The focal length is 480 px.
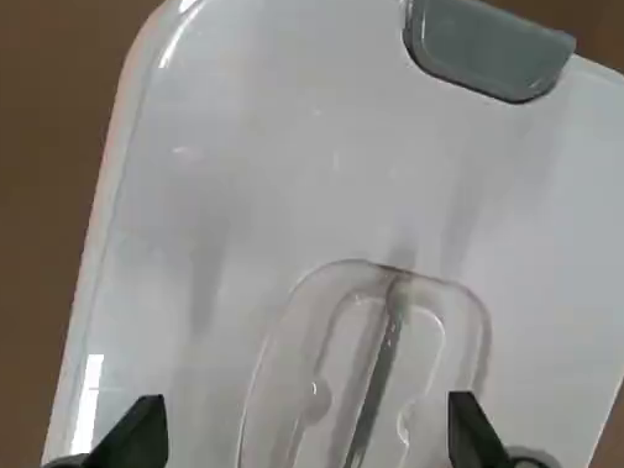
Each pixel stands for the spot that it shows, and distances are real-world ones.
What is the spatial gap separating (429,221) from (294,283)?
5.8 cm

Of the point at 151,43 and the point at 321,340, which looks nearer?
the point at 151,43

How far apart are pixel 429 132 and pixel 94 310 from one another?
0.140 m

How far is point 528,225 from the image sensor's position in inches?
7.49

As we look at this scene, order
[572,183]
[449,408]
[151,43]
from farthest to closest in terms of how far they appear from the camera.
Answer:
[572,183] > [151,43] > [449,408]

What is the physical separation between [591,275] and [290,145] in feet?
0.453

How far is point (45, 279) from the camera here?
1.108 ft

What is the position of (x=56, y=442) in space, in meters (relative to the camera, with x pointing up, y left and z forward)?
(-0.080, 0.097, 0.188)

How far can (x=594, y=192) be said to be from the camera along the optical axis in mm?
190

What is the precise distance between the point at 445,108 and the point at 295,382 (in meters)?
0.123

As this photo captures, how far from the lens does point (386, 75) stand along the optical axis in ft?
0.565

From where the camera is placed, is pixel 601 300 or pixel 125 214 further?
pixel 601 300

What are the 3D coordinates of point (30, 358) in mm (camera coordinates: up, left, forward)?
(-88, 198, 347)

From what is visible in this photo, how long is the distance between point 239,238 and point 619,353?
0.570 feet

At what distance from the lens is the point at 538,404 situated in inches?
8.15

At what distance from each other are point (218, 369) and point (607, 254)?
0.550 feet

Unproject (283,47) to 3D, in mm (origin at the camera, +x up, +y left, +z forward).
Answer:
(65, 10, 167)

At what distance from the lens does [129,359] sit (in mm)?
182

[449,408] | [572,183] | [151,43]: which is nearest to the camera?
[449,408]

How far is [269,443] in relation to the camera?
0.198 metres

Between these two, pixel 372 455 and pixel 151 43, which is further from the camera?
pixel 372 455

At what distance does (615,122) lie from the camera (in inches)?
7.25

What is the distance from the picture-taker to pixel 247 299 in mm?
185
